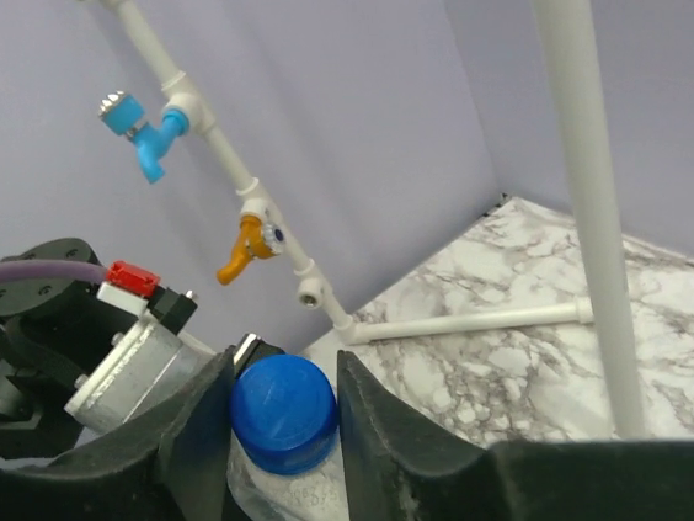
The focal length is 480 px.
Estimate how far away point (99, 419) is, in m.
0.17
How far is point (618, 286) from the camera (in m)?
0.34
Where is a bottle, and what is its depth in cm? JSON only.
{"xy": [284, 474], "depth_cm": 13.4}
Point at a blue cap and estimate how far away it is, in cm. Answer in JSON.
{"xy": [282, 405], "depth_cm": 13.0}
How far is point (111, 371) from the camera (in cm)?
16.8
